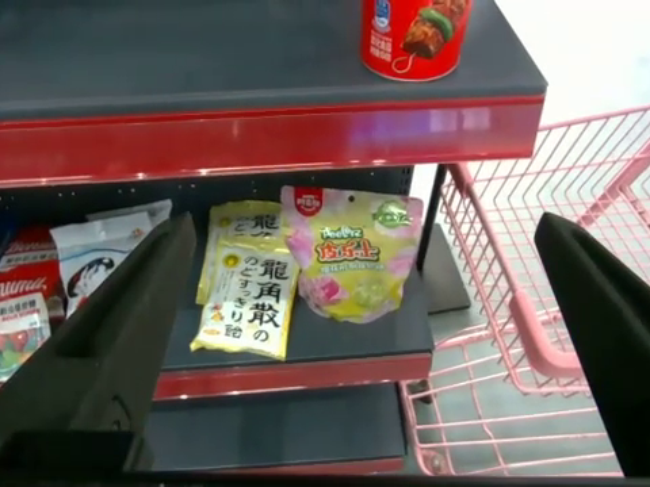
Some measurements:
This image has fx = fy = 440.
Operator: What's nearer the camera in this picture, the spot at column 45, row 200 or the spot at column 249, row 145?
Robot: The spot at column 249, row 145
Operator: Say which is more distant from the camera: the shelf seen at column 168, row 54 or the spot at column 167, row 422.
Robot: The spot at column 167, row 422
Operator: depth check: the spot at column 444, row 407 beyond the spot at column 127, row 163?
Robot: Yes
Operator: How far from the camera would you say the spot at column 142, row 218 is?
Robot: Roughly 68.5 cm
